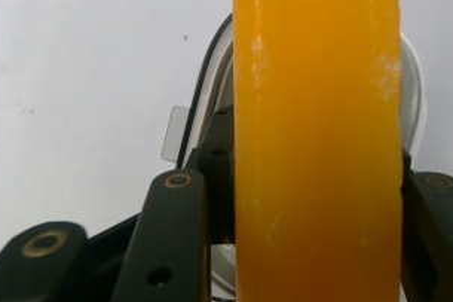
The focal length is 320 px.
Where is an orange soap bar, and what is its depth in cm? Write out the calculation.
Position in the image: (318, 151)
Edges: (234, 140), (399, 138)
Size in pixels = √((399 − 234)² + (140 − 138)²) = 165 px
Real size ≈ 3.6 cm
Distance from the camera = focal length × real size ÷ size in pixels = 320 × 3.6 ÷ 165 = 7.0 cm
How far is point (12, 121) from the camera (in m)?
0.191
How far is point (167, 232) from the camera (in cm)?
6.1
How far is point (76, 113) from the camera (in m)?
0.188
